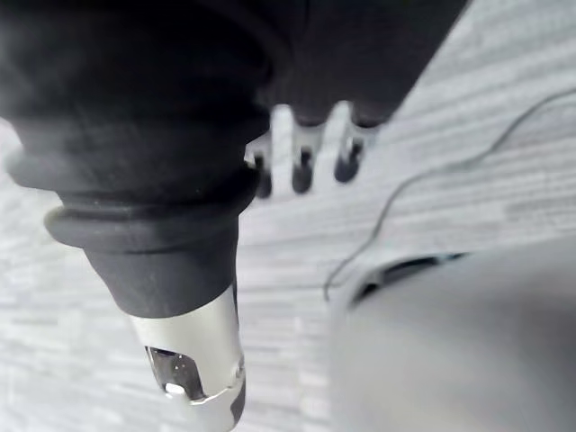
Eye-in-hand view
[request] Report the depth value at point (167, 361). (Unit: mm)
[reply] 137 mm
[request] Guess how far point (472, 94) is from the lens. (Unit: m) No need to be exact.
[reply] 0.46 m
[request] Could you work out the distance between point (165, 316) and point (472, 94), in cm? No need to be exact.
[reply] 58 cm
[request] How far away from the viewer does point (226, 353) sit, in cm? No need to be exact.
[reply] 15 cm
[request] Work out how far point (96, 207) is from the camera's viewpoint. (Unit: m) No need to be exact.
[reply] 0.06 m
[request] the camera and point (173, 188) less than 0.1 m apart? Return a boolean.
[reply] true
